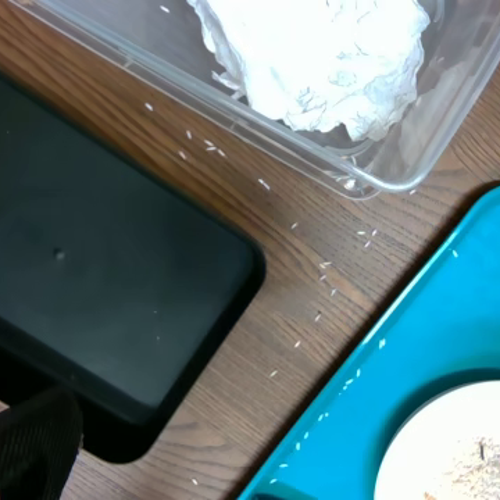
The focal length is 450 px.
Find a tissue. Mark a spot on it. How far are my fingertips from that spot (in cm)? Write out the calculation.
Where the fingertips would meet: at (292, 410), depth ≈ 9.5 cm
Tissue: at (318, 57), depth ≈ 30.3 cm
Forward = object depth − fingertip depth = 30.3 − 9.5 = 20.8 cm
Right of the fingertips ≈ 1.5 cm
Down from the fingertips ≈ -16.4 cm
Distance = √(forward² + right² + down²) = √(20.8² + 1.5² + (-16.4)²) = 26.5 cm
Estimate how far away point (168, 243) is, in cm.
33.3
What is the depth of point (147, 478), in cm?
35.5
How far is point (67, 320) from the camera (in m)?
0.336
